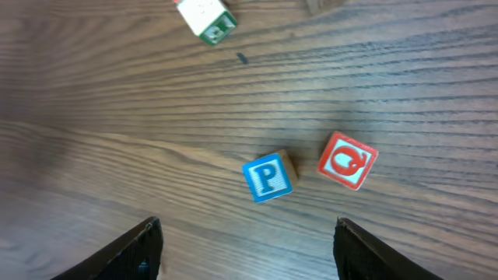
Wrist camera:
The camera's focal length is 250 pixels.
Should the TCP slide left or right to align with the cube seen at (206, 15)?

Left, no doubt.

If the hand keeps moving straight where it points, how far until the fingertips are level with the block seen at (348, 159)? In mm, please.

Roughly 70 mm ahead of the tips.

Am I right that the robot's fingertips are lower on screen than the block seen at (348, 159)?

Yes.

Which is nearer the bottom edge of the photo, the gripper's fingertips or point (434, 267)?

Point (434, 267) is nearer the bottom of the photo than the gripper's fingertips.

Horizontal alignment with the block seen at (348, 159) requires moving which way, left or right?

Right, no doubt.

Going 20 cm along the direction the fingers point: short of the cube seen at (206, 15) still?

No.

